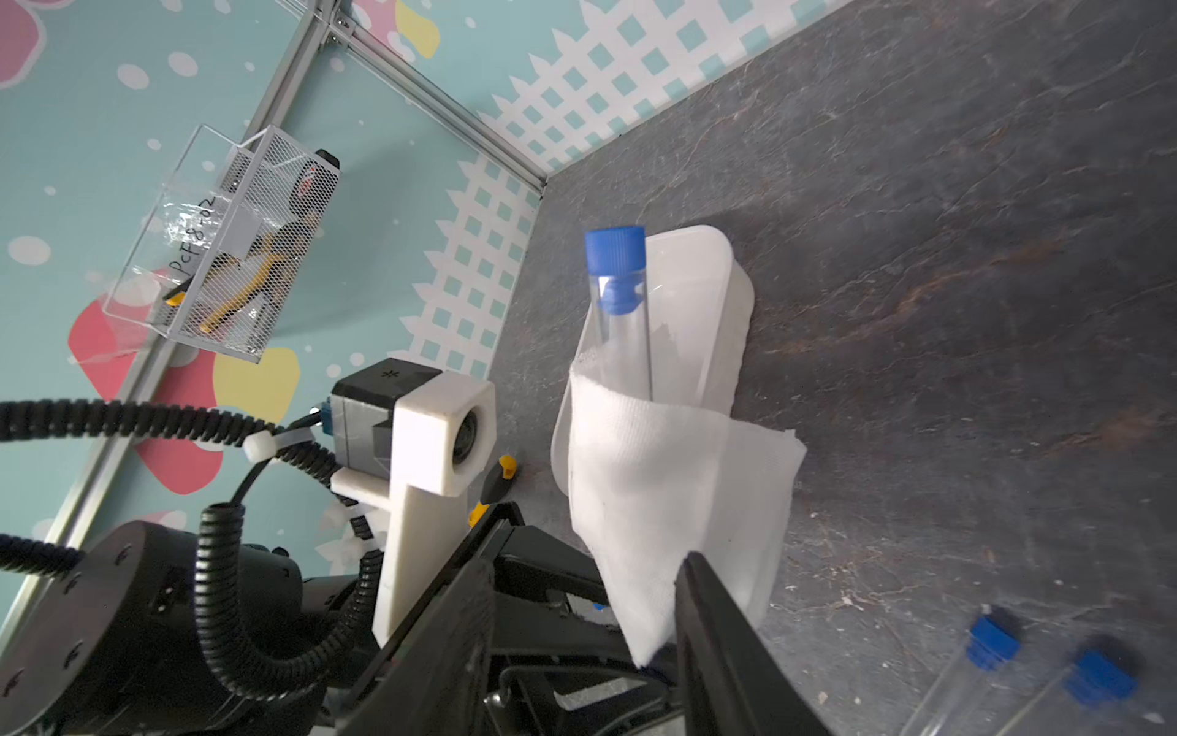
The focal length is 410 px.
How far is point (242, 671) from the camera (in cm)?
12.7
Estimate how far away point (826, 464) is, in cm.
29.1
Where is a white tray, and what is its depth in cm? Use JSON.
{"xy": [700, 287], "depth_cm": 42.2}
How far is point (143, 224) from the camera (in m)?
0.524
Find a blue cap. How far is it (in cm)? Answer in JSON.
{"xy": [990, 650], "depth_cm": 20.3}
